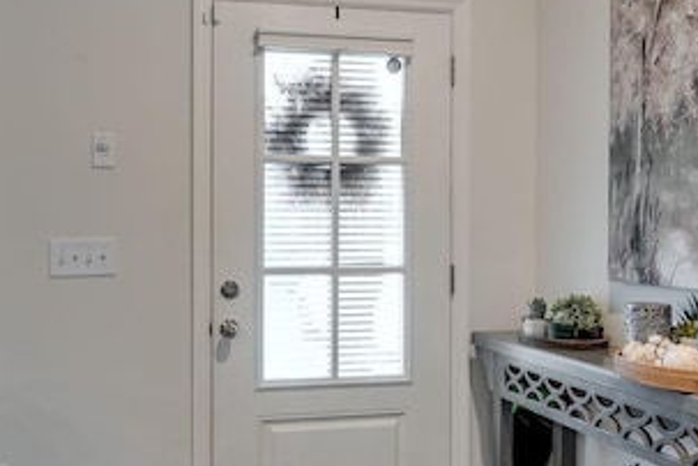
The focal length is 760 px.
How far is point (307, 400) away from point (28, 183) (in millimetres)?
1224

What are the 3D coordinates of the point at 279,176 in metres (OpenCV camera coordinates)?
(-0.25, -0.20, 2.73)

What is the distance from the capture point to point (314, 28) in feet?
8.98

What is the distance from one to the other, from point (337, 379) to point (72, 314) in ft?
3.15

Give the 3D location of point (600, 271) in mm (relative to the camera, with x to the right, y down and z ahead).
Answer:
(841, 129, 2578)

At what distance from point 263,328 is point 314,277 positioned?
0.85 feet

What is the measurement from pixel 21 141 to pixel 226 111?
27.2 inches

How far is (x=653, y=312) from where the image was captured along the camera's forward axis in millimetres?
2058

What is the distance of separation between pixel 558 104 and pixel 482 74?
0.31 metres

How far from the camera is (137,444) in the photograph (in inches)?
102

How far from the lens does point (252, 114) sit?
269cm

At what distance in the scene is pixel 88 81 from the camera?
2.56 m

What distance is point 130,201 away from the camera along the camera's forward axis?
259 centimetres

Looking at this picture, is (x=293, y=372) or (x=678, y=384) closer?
(x=678, y=384)

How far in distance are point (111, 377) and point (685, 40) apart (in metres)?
2.07

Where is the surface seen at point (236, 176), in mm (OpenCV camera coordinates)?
(-403, -199, 2678)

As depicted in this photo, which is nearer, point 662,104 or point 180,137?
point 662,104

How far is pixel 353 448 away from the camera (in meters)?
2.79

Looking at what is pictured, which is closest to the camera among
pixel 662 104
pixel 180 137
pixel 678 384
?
pixel 678 384

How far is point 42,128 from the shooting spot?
2520 millimetres

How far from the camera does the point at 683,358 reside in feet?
5.96

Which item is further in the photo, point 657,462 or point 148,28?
point 148,28

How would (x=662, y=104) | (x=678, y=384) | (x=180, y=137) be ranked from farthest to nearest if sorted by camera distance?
(x=180, y=137), (x=662, y=104), (x=678, y=384)
